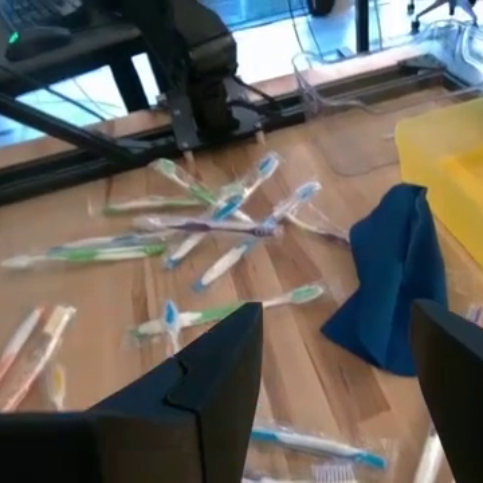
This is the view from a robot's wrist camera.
lateral gap from the gripper to the toothbrush at pixel x=307, y=189: 0.005 meters to the left.
the toothbrush at pixel x=307, y=189 approach depth from the jaw tips: 0.413 meters.
